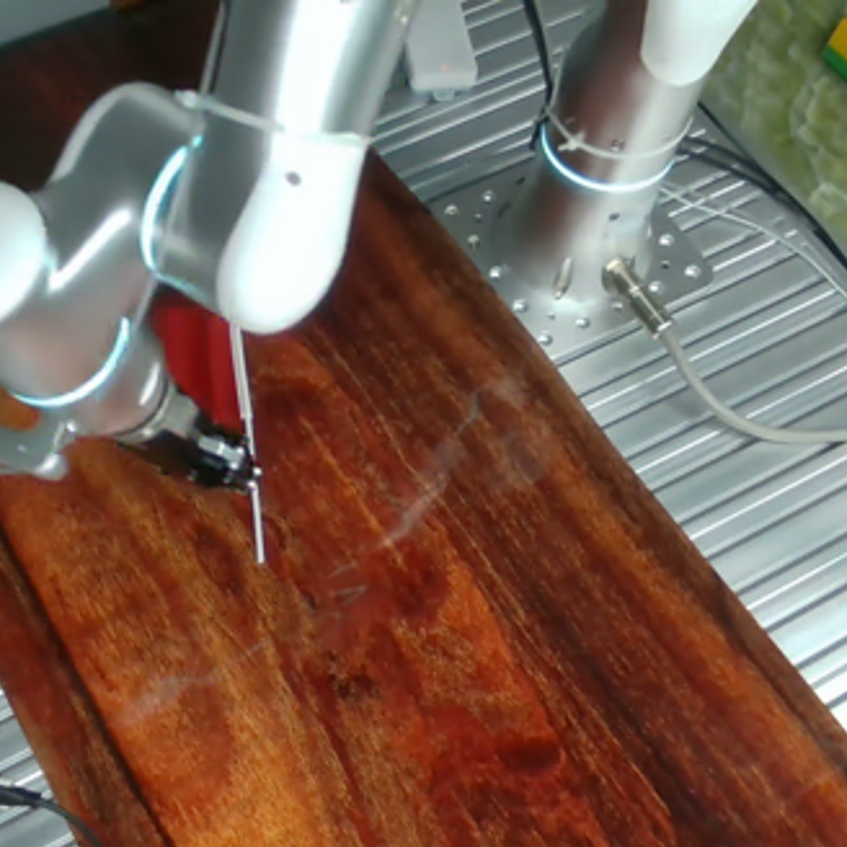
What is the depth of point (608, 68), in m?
0.975
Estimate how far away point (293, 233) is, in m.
0.653
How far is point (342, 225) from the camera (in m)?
0.686
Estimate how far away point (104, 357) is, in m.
0.760
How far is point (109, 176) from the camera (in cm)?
67.6
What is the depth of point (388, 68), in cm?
64.3
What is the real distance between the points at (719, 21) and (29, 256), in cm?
58.0
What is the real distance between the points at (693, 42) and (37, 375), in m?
0.572
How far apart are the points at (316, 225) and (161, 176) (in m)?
0.093
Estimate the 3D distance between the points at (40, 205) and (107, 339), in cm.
11.2
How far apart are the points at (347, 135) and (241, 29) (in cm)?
7.8
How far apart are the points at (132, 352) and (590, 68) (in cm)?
48.1
